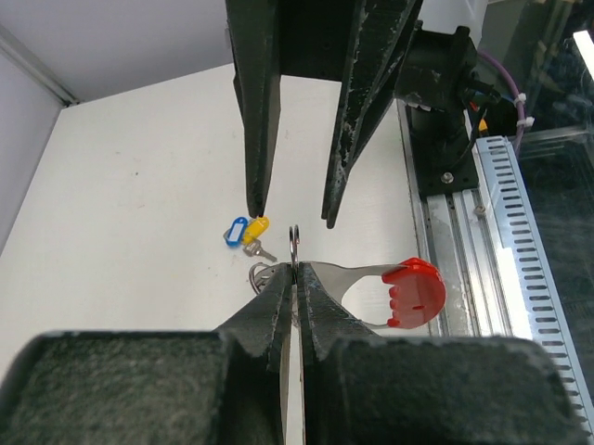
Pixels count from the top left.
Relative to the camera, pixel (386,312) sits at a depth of 40 cm.
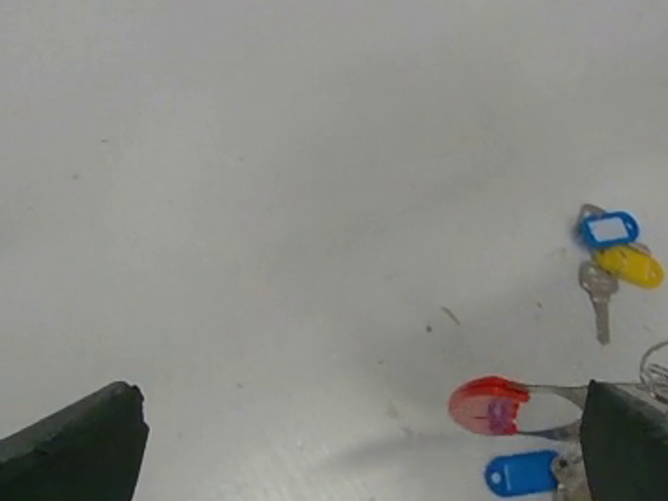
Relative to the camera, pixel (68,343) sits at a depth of 37 cm.
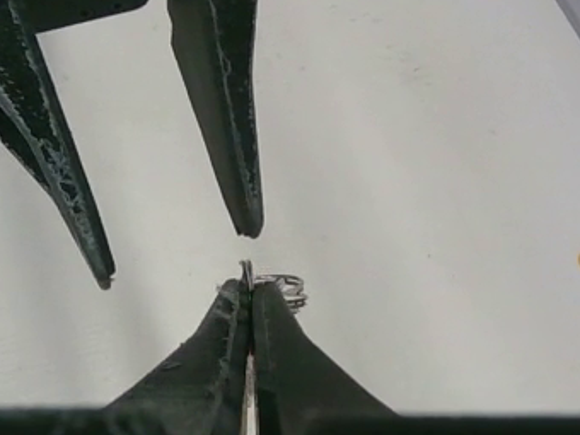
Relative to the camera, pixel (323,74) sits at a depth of 66 cm.
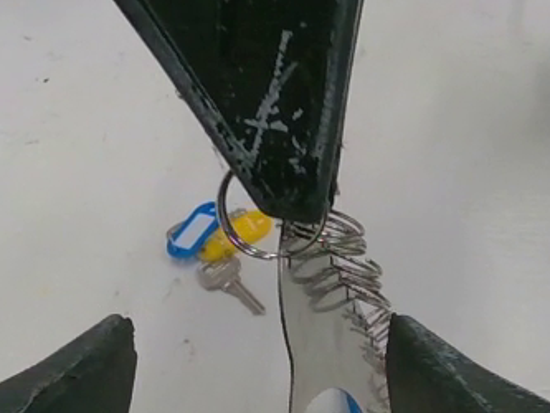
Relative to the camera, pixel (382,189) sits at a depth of 39 cm.
